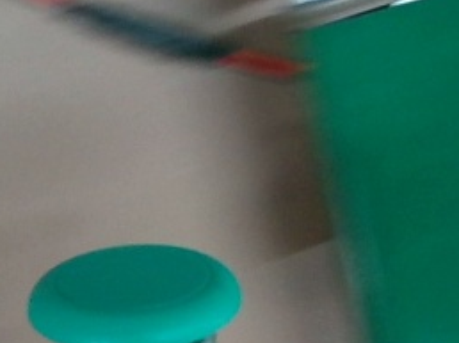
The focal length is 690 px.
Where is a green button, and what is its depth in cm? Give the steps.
Pixel: (128, 303)
Opposite edges: (29, 303), (239, 303)
Size in the image = 239 - 29 = 210 px
Real size: about 3.9 cm
Depth = focal length * real size / size in the image = 690 * 3.9 / 210 = 12.8 cm
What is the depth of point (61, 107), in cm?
25.2
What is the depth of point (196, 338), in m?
0.125
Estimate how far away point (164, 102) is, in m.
0.258
